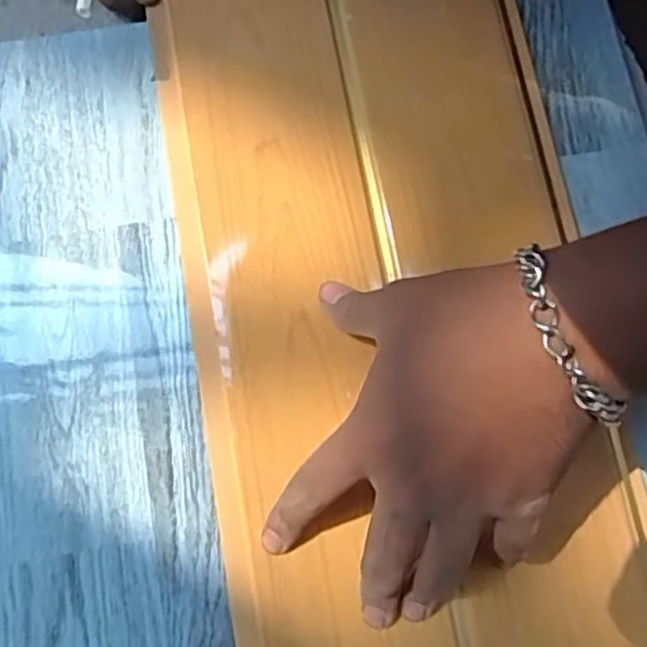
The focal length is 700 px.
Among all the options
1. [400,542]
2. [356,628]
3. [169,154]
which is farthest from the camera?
[169,154]

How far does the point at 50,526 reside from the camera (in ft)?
1.15

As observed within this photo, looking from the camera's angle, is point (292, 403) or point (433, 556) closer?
point (433, 556)

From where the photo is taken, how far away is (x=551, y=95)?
397 mm

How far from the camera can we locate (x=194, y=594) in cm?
34.9

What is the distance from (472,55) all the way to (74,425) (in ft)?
0.98

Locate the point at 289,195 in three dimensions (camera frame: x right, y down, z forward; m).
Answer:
(-0.018, -0.070, 0.376)

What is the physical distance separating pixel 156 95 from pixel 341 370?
0.608ft

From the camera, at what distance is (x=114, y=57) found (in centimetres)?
39.1

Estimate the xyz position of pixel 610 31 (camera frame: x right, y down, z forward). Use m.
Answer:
(0.169, -0.173, 0.407)

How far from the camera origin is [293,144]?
38.1cm

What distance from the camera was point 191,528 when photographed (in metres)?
0.35

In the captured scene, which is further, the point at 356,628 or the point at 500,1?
the point at 500,1

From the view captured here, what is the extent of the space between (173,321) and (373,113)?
0.16 m

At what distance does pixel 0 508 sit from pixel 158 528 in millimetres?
79

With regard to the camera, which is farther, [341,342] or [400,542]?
[341,342]

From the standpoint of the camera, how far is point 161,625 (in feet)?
1.14

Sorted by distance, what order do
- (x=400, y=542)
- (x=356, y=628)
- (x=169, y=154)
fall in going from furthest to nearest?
(x=169, y=154)
(x=356, y=628)
(x=400, y=542)

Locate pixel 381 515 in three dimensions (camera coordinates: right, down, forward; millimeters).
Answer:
(24, 79, 297)

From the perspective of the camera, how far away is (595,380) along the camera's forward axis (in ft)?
0.81

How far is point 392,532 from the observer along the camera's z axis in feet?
0.96

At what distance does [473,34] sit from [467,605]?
1.007 ft

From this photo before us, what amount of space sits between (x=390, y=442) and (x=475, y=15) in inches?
10.32
